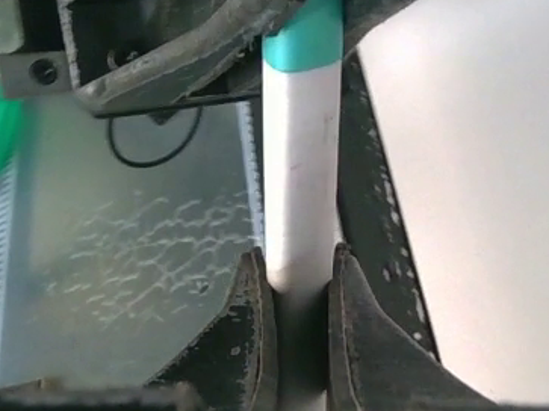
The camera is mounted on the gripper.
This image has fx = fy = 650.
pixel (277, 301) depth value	0.113m
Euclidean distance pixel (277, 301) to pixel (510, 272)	0.359m
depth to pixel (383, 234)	0.499m
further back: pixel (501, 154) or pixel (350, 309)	Pixel (501, 154)
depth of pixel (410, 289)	0.469m
